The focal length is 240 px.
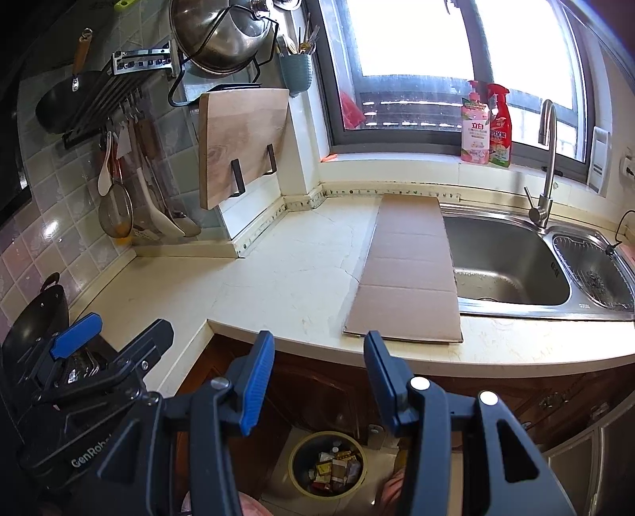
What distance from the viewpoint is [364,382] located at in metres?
0.360

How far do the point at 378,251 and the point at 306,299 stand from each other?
0.559 ft

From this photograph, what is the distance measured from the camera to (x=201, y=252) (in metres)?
0.576

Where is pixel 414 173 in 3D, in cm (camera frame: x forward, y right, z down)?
(63.8, 28.8, -29.6)

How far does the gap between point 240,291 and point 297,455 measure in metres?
0.587

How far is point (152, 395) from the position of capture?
0.065 metres

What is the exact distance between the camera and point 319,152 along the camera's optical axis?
69.9 centimetres

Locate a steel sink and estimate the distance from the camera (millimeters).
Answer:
(512, 262), 555 millimeters

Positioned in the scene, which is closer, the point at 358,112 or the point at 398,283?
the point at 398,283

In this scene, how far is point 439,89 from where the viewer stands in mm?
565

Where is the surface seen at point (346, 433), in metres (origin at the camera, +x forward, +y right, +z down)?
(0.652, 0.092, 0.512)

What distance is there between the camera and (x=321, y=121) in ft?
2.274

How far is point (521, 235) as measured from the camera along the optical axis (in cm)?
49.7

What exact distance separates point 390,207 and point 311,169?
0.269 m

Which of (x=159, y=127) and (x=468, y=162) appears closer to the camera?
(x=159, y=127)

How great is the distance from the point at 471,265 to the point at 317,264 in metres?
0.498

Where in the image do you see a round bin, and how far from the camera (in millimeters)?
(330, 468), 634 millimeters

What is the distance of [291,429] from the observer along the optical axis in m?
0.846

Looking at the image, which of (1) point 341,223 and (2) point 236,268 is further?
(1) point 341,223

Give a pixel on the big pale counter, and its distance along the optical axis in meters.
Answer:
[278, 286], 0.438 meters
